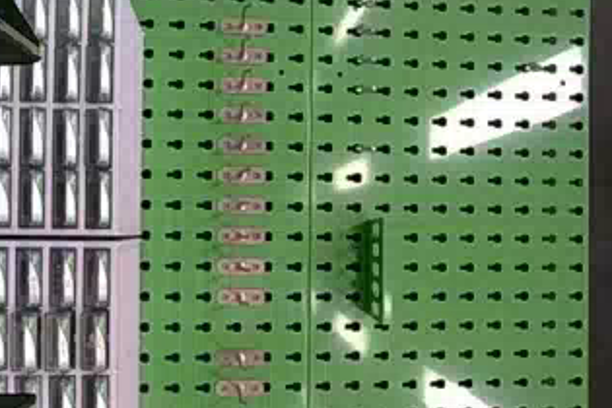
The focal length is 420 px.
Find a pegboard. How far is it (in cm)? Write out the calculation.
Position in the image: (420, 133)
Opposite edges: (144, 225), (587, 225)
Size in pixels = 587 - 144 = 443 px
Actual size: about 76.4 cm
Depth = focal length * actual size / size in pixels = 420 * 76.4 / 443 = 72.4 cm
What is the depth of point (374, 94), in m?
0.708
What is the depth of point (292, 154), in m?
0.698
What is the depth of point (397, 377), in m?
0.704
